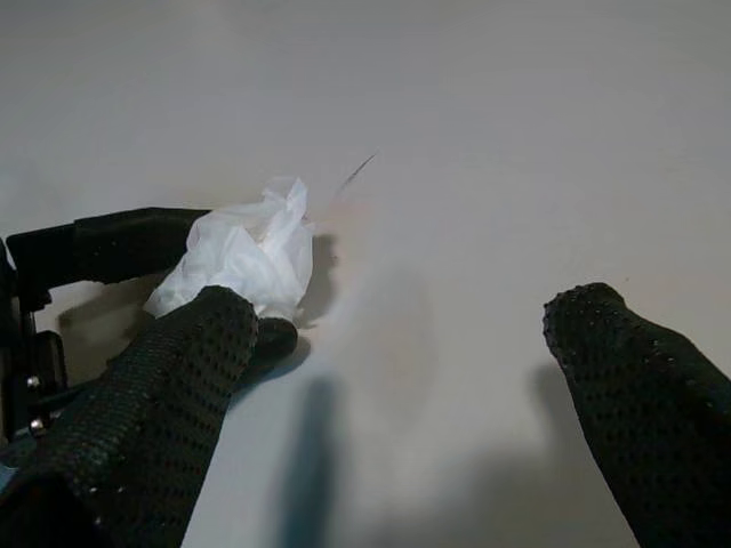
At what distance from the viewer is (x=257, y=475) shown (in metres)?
0.152

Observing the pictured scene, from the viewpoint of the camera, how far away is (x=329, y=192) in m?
0.239

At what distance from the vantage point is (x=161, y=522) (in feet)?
0.211

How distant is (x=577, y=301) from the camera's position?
9.1cm

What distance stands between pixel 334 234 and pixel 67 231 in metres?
0.112

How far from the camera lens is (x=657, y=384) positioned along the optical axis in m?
0.068

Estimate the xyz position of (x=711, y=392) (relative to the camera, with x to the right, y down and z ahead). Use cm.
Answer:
(4.6, 1.7, 6.1)

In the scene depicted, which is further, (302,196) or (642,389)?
(302,196)

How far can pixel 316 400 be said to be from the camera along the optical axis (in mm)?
166

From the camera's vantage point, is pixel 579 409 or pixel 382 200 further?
pixel 382 200

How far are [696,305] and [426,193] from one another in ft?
0.390

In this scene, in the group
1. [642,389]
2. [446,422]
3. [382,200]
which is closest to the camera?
[642,389]

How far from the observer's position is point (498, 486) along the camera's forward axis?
5.26 inches

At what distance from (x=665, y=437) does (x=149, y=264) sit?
19.4cm

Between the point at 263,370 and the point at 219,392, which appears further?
the point at 263,370

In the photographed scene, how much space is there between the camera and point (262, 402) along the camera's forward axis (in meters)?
0.170

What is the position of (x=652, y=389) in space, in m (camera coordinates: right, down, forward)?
(0.043, 0.018, 0.069)

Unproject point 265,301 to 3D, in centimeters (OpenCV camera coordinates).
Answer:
(-3.8, 1.3, 17.6)

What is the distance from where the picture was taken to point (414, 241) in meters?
0.208

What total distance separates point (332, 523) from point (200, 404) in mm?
85

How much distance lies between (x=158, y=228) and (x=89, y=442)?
0.150m

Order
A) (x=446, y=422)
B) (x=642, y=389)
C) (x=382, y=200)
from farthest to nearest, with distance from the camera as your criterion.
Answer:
(x=382, y=200) > (x=446, y=422) > (x=642, y=389)

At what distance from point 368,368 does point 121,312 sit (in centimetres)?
12.4
